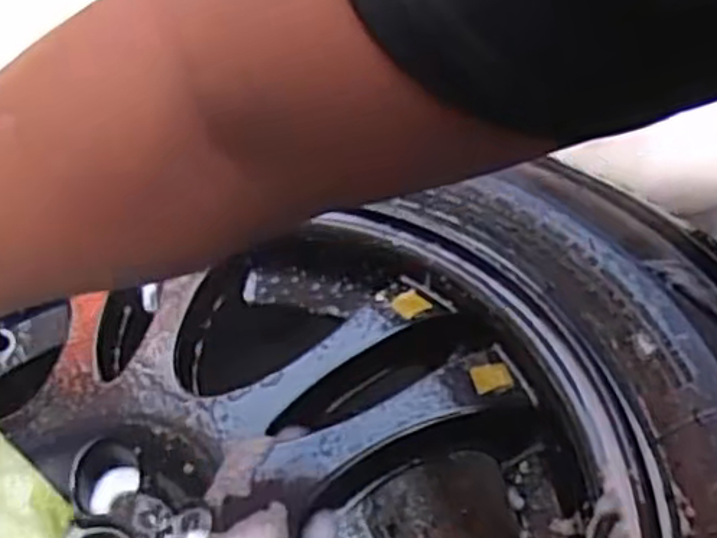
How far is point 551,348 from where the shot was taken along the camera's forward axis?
1.316 ft

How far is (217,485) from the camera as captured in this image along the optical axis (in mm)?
395

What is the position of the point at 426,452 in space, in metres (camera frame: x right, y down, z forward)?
(0.029, 0.080, 0.397)

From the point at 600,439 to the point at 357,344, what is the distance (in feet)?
0.43

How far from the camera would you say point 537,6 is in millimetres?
201

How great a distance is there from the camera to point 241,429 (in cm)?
42.0

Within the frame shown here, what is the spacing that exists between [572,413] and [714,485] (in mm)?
69

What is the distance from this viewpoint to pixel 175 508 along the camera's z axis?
0.41 metres

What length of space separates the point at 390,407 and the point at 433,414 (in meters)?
0.02

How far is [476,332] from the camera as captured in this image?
1.470 feet

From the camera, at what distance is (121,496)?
0.45 metres

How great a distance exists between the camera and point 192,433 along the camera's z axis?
16.62 inches

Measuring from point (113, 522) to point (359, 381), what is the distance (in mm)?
135

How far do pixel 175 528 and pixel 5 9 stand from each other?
1.82 meters

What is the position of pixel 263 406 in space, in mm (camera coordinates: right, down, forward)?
(-47, 66, 426)

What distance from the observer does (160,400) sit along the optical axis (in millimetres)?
443

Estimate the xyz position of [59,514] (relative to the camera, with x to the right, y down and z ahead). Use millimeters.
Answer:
(-144, 117, 420)
